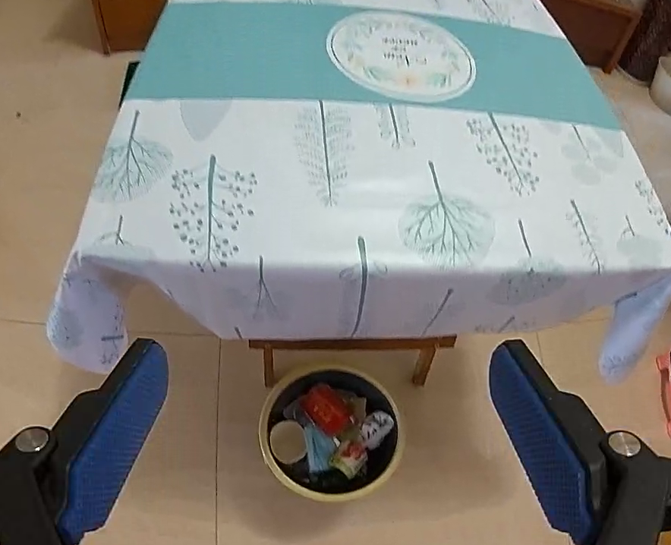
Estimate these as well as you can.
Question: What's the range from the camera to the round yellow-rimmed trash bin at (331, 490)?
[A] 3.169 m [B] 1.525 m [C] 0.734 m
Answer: [C] 0.734 m

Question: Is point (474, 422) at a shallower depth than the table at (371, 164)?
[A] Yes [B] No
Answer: [B] No

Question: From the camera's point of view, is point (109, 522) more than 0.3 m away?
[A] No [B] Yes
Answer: [B] Yes

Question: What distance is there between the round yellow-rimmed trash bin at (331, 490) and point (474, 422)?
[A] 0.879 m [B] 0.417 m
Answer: [B] 0.417 m

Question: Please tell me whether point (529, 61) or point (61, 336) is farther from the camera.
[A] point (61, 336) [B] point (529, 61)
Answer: [B] point (529, 61)

